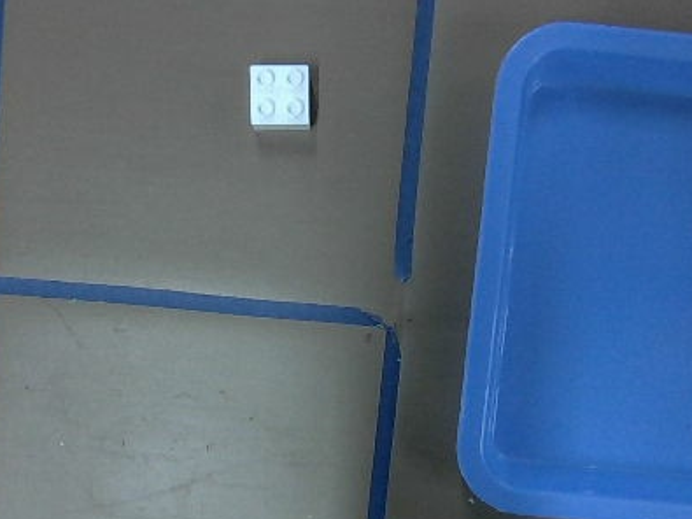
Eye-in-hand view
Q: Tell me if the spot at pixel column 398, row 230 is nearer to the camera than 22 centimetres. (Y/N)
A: N.
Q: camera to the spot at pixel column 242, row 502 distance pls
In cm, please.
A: About 46.6 centimetres.
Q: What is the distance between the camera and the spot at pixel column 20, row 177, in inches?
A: About 18.3 inches.
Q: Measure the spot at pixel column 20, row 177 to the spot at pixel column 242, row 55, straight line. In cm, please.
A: About 14.4 centimetres.
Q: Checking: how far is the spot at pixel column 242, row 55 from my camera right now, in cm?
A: About 46.3 centimetres.
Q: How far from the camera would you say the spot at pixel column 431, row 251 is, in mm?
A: About 463 millimetres.
